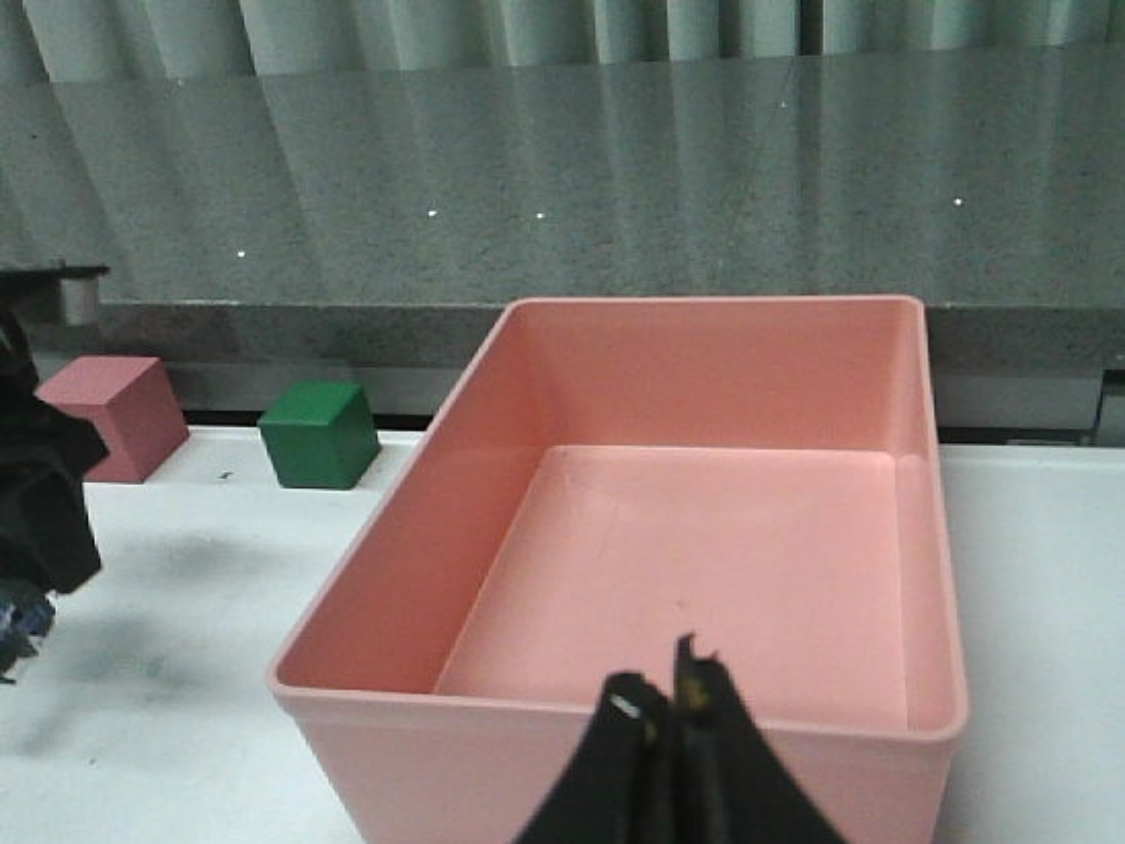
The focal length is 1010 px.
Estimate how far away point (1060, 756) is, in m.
0.426
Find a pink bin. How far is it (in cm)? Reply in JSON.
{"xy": [641, 473], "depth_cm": 61.7}
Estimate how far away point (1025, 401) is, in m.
0.610
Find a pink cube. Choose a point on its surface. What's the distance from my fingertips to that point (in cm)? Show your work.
Where the fingertips would meet: pixel (676, 746), depth ≈ 11.7 cm
Pink cube: pixel (120, 395), depth ≈ 63.9 cm
Forward = object depth − fingertip depth = 63.9 − 11.7 = 52.2 cm
Right of the fingertips ≈ -33.5 cm
Down from the fingertips ≈ -7.8 cm
Straight-line distance = √(forward² + right² + down²) = √(52.2² + (-33.5)² + (-7.8)²) = 62.5 cm
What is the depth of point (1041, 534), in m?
0.546
